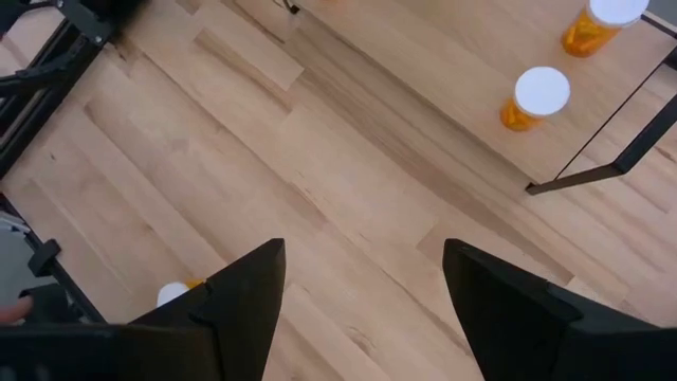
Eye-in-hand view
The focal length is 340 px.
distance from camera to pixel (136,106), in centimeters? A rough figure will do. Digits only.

53

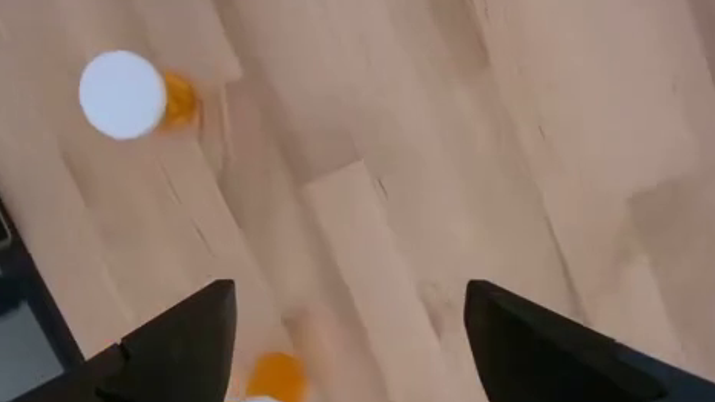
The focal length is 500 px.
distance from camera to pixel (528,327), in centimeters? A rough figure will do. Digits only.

8

